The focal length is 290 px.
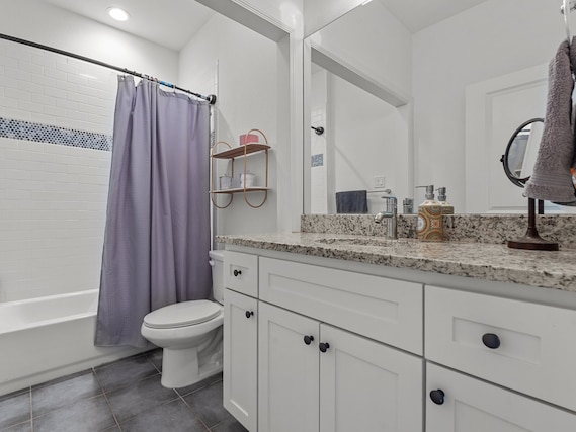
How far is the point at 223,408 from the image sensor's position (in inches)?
59.7

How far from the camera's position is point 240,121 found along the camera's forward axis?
2209mm

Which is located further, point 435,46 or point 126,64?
point 126,64

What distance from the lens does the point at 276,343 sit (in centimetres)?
105

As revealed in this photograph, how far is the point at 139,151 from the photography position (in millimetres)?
2018

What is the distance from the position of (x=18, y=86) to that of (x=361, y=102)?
250 centimetres

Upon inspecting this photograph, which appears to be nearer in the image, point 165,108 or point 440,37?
point 440,37

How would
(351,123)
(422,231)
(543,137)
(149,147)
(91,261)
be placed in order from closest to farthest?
(543,137) → (422,231) → (351,123) → (149,147) → (91,261)

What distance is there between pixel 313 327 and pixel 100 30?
301 centimetres

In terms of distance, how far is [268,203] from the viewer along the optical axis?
6.39 ft

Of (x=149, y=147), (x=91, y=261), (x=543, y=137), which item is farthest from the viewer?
(x=91, y=261)

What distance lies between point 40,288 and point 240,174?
1.79m

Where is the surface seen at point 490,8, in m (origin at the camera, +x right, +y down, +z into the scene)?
(0.71, -0.73, 1.07)

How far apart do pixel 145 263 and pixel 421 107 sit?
1.91m

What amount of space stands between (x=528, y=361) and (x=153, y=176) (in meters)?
2.16

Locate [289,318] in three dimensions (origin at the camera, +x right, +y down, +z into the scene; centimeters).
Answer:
(0, 35, 100)

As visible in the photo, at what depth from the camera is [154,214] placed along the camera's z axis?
206 cm

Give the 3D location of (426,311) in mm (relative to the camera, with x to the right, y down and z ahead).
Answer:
(313, 216, 680)

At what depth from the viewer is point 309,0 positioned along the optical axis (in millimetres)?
1691

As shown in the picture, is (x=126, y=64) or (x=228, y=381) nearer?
(x=228, y=381)

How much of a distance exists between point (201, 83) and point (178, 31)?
516mm

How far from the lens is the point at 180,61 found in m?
2.93

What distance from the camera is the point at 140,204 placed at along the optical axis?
200cm
